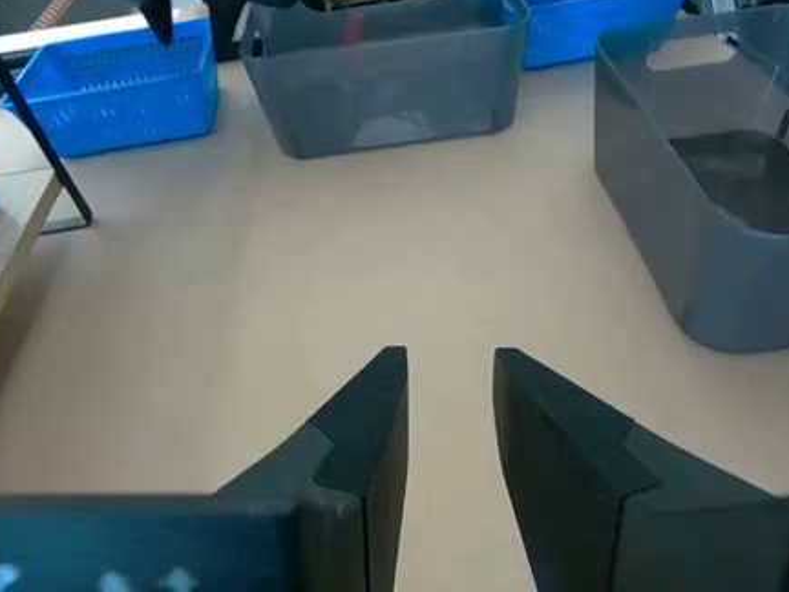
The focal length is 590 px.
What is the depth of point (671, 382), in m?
0.298
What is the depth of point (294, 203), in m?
0.455
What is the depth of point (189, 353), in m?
0.353
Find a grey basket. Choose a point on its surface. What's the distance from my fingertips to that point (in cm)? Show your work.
Where the fingertips would meet: at (452, 372), depth ≈ 11.0 cm
Grey basket: at (382, 74), depth ≈ 44.2 cm
Ahead = object depth - fingertip depth = 44.2 - 11.0 = 33.2 cm
Right of the fingertips ≈ -2.1 cm
Down from the fingertips ≈ -16.5 cm
Distance = sqrt(ahead^2 + right^2 + down^2) = sqrt(33.2^2 + (-2.1)^2 + (-16.5)^2) = 37.1 cm
